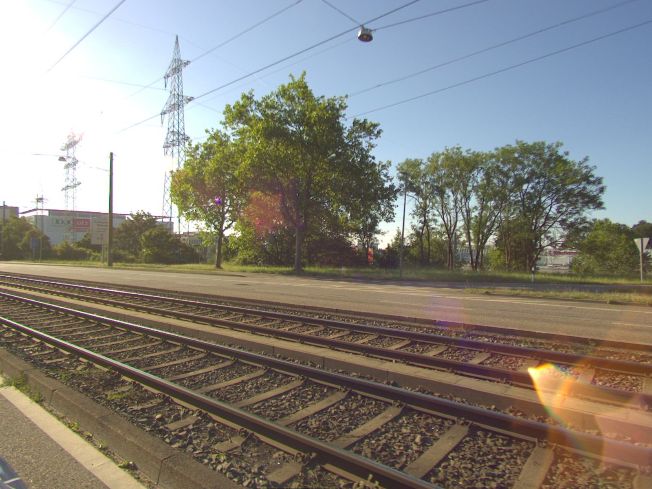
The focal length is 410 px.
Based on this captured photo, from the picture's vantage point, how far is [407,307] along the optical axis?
11677mm

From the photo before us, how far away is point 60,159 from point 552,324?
1356 inches

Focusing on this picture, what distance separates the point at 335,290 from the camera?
1770 cm

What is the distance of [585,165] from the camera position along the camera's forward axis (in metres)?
41.8

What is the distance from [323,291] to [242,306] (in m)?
5.82

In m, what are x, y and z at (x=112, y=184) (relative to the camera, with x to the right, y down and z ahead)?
(-22.81, -6.22, 42.03)

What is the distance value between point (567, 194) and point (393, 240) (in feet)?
93.4

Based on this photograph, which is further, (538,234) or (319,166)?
(538,234)

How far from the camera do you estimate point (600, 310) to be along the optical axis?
1213cm

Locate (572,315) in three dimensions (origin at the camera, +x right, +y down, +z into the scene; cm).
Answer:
(629, 177, 1083)

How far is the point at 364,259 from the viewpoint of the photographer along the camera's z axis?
49.9m

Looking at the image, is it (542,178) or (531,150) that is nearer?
(542,178)

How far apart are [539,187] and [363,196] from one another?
3284 centimetres

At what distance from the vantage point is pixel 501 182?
46.9 m

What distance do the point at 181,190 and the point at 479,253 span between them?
37485mm

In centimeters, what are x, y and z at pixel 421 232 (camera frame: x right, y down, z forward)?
(1130, -135, 4941)

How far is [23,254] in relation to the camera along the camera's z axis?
7124 cm

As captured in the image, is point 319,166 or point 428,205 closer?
point 319,166

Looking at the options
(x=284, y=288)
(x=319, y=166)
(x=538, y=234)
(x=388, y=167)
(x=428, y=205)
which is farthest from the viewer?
(x=428, y=205)

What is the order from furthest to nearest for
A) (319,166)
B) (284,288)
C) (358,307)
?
(319,166)
(284,288)
(358,307)

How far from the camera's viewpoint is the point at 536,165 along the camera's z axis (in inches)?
1776

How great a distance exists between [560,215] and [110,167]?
1838 inches

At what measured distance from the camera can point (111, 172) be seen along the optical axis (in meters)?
41.9
